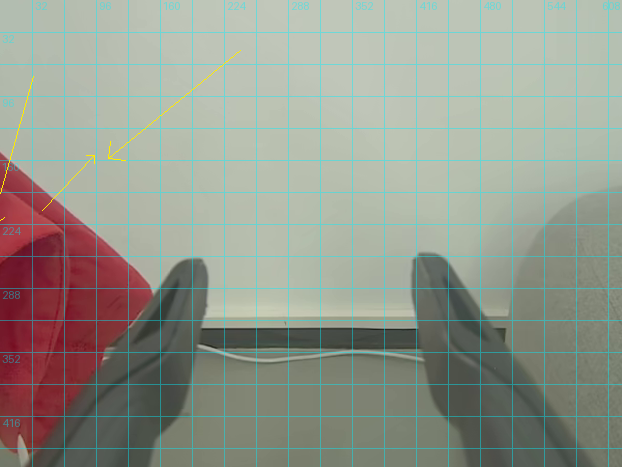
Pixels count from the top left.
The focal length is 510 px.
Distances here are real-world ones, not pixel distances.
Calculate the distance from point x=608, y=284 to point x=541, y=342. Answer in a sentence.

The direct distance between point x=608, y=284 and point x=541, y=342 works out to 7.6 cm.

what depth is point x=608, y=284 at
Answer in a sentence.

Relative to the camera, point x=608, y=284 sits at a depth of 35.9 cm.

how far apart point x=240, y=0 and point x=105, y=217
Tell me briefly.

distance from point x=240, y=0 to point x=105, y=217 is roughly 37.5 cm

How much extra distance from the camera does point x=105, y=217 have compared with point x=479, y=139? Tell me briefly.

Depth-wise, point x=105, y=217 exceeds point x=479, y=139 by 14.5 cm.

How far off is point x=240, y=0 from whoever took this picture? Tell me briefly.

The depth of point x=240, y=0 is 54.3 cm.

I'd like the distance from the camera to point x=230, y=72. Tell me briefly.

The camera's distance to point x=230, y=72 comes out to 59.0 cm.

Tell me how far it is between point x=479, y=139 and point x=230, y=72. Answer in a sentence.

A string stretched from point x=479, y=139 to point x=230, y=72 would measure 30.0 cm.

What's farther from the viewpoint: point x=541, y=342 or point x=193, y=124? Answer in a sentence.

Of point x=541, y=342 and point x=193, y=124, the camera is farther from point x=193, y=124.

